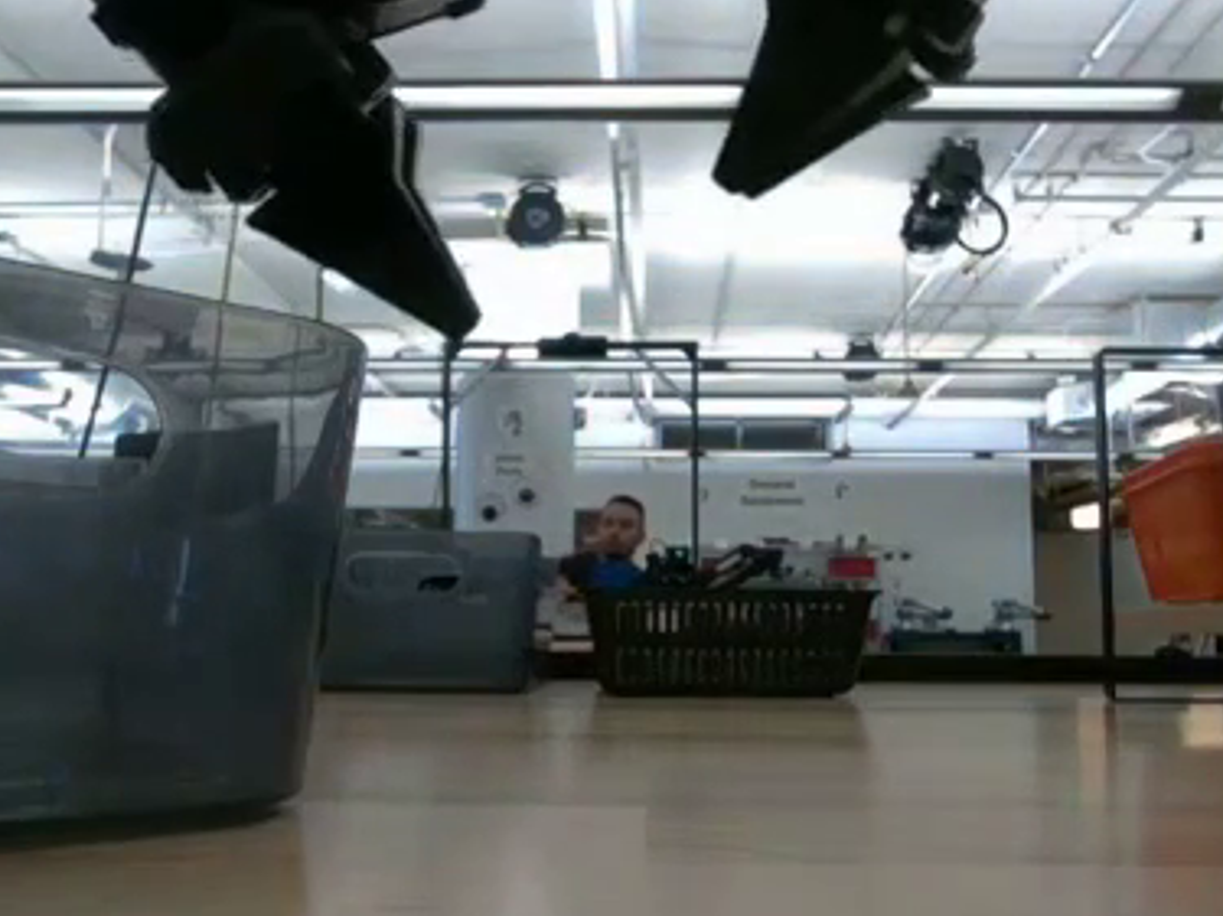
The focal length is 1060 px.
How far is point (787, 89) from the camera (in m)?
0.356
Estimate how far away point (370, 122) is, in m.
0.324
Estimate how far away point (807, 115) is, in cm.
35.5
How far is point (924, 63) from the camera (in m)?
0.443
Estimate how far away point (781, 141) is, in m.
0.364
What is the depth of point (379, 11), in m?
0.350
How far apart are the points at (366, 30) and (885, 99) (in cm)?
18.6
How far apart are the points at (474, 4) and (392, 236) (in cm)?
9.5
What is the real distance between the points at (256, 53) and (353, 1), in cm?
7.6
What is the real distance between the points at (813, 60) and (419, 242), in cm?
14.4
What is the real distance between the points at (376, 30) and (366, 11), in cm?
3.3
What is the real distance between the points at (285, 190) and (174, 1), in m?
0.068
